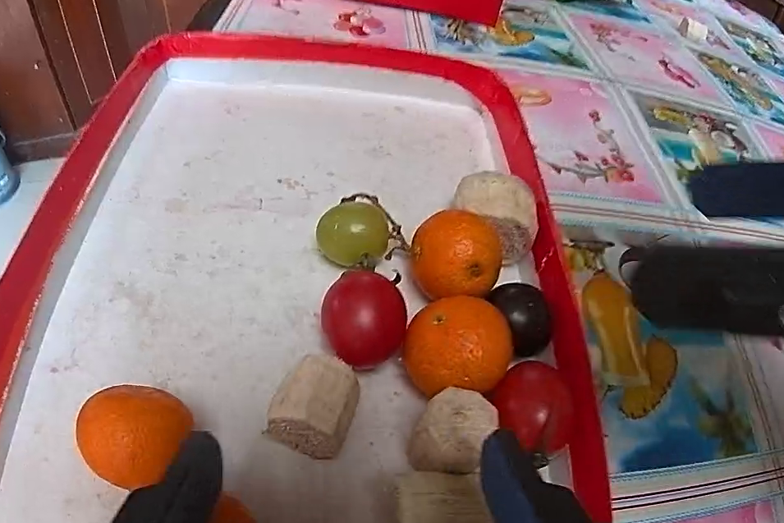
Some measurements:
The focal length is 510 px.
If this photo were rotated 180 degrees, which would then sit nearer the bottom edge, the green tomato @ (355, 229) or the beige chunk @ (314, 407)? The green tomato.
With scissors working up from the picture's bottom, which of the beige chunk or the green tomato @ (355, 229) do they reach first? The beige chunk.
